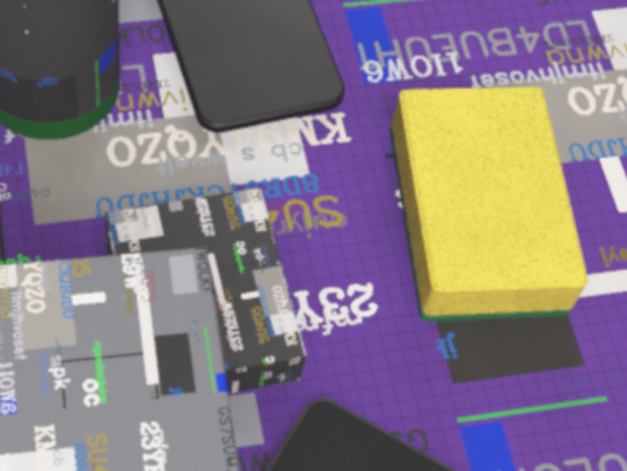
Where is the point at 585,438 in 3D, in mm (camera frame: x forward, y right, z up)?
(603, 121, -90)

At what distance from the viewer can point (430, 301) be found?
0.606 m

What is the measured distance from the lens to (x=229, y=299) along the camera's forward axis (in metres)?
0.587

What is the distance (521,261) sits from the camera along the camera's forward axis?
60.7 cm

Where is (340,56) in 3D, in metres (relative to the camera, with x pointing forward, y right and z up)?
(0.696, 0.014, 0.093)

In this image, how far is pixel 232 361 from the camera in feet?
1.877

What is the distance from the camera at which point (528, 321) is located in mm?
629

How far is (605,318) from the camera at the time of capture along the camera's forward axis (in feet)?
2.083

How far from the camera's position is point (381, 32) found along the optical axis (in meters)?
0.707

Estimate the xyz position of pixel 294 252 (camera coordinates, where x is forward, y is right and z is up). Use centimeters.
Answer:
(63.4, -0.9, -0.8)

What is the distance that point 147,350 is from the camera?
392mm

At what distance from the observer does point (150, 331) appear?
395 mm
